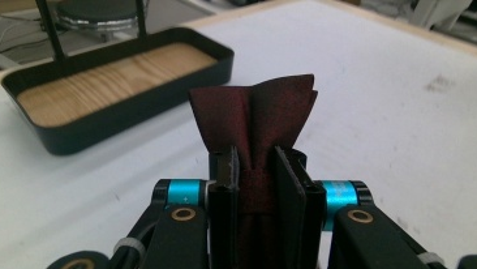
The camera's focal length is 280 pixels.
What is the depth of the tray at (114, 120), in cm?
25.5
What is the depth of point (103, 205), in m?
0.193
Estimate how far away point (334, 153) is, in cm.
24.7
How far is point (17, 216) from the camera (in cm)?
18.3
